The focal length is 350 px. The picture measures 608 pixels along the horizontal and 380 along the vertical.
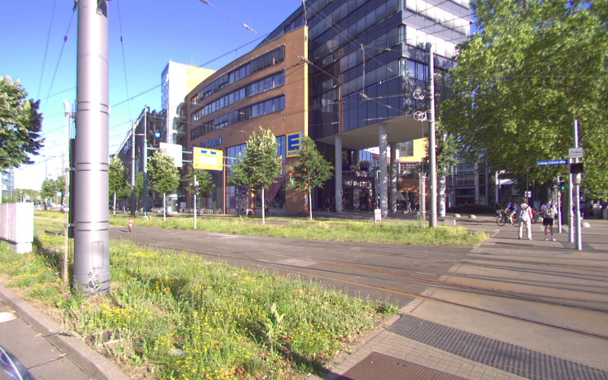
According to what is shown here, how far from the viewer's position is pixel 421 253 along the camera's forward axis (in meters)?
12.1

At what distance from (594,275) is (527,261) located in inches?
75.3

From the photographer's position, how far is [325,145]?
163ft

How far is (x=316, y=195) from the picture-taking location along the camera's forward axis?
1864 inches

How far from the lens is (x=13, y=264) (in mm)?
7823

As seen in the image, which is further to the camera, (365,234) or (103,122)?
(365,234)

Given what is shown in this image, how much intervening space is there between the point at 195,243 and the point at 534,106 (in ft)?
86.9

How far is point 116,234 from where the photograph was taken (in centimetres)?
1970

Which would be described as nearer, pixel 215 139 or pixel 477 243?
pixel 477 243

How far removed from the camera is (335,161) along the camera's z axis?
143 feet

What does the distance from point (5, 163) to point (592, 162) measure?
34925 mm

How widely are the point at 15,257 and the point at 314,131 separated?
40.3 meters

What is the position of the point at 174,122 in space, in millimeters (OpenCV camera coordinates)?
(-27088, -13675, 71607)

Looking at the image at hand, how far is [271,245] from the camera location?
14.4 meters

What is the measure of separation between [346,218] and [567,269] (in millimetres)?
29279

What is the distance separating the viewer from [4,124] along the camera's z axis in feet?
39.3

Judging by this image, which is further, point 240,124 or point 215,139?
point 215,139

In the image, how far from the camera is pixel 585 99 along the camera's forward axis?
24070 mm

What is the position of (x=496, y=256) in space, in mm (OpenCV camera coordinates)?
(6119, 2063, 11343)

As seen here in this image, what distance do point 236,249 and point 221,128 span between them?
45449 mm

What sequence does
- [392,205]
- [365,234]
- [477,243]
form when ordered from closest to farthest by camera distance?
[477,243] → [365,234] → [392,205]

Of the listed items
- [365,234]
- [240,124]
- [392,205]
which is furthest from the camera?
[240,124]

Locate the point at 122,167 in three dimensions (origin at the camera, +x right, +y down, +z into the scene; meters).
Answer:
(-19.73, -2.40, 37.02)
